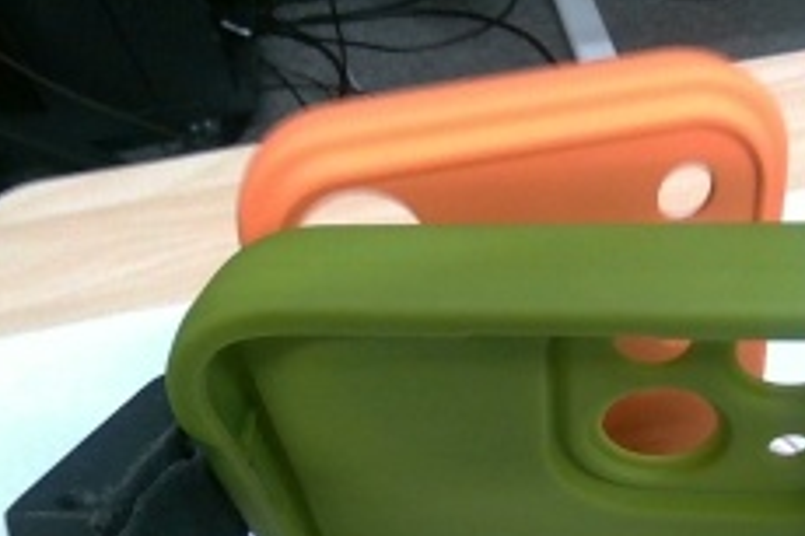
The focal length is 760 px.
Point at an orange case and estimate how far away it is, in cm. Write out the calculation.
Position in the image: (551, 145)
Endpoints: (261, 153), (782, 132)
Size in the image = √((782 - 261)² + (153 - 132)²) = 521 px
Actual size ≈ 6.7 cm
Depth = focal length · actual size / size in the image = 760 · 6.7 / 521 = 9.8 cm
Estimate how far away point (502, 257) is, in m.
0.066
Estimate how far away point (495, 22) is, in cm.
140.5
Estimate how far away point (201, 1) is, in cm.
110.2
